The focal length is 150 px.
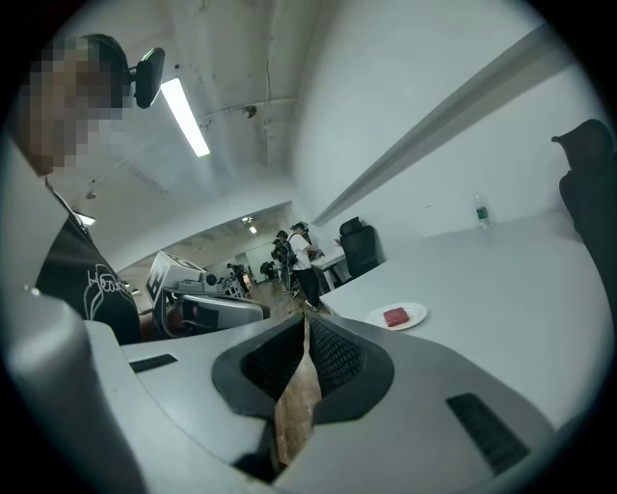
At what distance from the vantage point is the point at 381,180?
1.22 meters

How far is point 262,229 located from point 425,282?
4.67m

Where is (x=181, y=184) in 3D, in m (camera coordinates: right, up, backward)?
(-2.754, 1.324, -2.435)

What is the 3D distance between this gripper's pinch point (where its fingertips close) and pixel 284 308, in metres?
3.07

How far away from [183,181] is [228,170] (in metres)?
1.04

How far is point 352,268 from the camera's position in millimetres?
1776

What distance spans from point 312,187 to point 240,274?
3149mm

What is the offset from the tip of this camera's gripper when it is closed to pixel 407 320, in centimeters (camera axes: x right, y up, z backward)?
(26.6, -14.4, -20.9)

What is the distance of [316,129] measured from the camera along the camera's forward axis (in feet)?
4.99

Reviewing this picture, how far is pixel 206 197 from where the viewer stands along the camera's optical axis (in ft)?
8.49

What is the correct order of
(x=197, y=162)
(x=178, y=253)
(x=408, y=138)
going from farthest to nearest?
(x=178, y=253), (x=197, y=162), (x=408, y=138)

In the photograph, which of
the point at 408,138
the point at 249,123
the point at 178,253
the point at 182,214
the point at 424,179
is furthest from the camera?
the point at 178,253

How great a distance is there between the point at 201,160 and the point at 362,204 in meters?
2.92

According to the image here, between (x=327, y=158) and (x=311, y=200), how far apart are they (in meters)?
0.94

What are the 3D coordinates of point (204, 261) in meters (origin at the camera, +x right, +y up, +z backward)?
(-3.337, -0.521, -4.102)

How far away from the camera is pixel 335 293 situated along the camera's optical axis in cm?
76.1

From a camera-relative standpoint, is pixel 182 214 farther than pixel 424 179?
Yes

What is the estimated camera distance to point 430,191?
32.78 inches

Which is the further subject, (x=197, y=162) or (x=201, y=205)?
(x=201, y=205)

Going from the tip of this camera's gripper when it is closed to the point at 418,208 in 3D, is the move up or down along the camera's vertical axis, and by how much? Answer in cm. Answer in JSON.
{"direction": "up", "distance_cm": 34.4}

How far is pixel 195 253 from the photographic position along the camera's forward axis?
4.04 m

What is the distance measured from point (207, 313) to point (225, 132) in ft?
9.12

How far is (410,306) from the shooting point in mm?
362

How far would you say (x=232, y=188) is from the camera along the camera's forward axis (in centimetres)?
272.1

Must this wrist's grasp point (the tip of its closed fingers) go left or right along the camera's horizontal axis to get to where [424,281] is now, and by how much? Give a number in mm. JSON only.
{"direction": "right", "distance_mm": 445}

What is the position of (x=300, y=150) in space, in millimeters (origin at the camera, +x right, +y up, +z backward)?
(-137, 1565, -2134)

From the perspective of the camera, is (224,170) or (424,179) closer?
(424,179)
